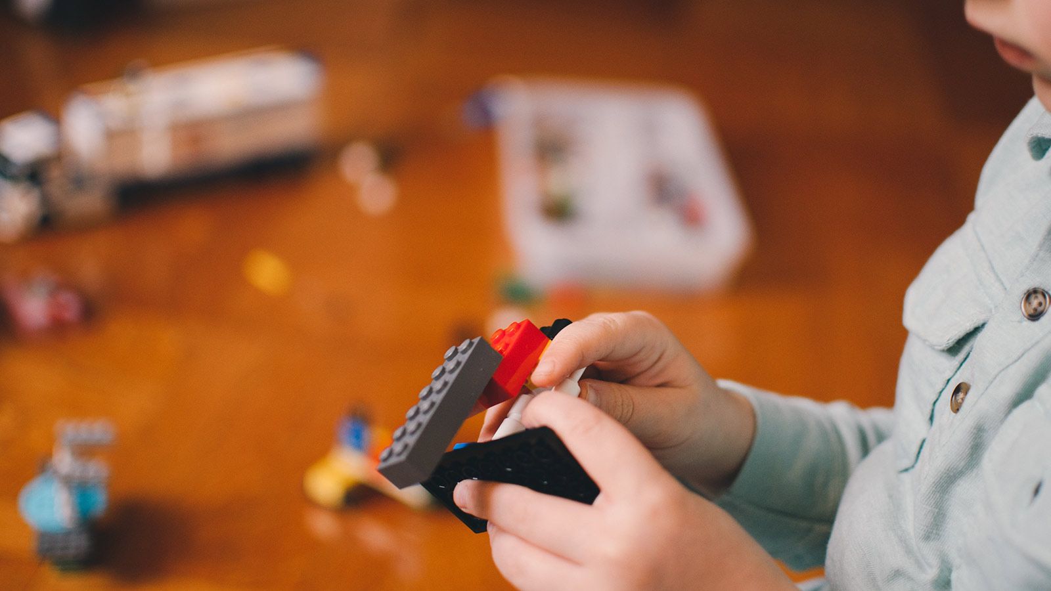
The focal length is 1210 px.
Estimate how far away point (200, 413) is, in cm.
64.0
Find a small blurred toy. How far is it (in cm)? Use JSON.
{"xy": [68, 496], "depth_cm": 55.2}
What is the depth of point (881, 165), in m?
0.932
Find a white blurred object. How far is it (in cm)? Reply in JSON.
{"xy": [614, 185], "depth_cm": 84.1}
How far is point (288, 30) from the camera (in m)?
0.971
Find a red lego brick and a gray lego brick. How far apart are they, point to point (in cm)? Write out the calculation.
Red lego brick: at (514, 361), depth ~ 37.3 cm
Gray lego brick: at (439, 412), depth ~ 35.9 cm
Offset across the image ~ 2.7 cm
Depth offset = 37.3 - 35.9 = 1.4 cm
Straight-line distance = sqrt(offset across the image**2 + depth offset**2) = sqrt(2.7**2 + 1.4**2) = 3.0 cm
